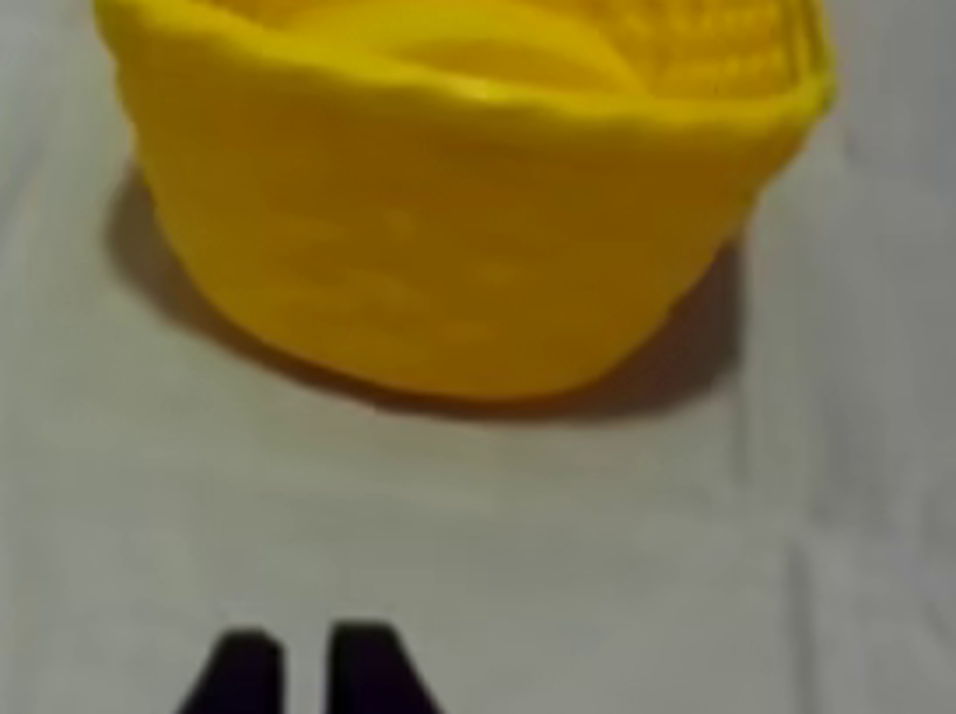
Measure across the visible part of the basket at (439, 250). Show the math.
True size ≈ 16.9 cm
Opposite edges: (117, 82), (835, 82)
Size in pixels = 835 - 117 = 718 px
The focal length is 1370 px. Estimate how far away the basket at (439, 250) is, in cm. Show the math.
Distance from the camera = focal length · true size / size in pixels = 1370 · 16.9 / 718 = 32.2 cm
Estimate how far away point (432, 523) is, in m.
0.337
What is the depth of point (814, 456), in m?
0.366
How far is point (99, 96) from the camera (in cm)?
43.9
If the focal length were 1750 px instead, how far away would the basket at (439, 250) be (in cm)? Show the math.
Distance from the camera = focal length · true size / size in pixels = 1750 · 16.9 / 718 = 41.2 cm
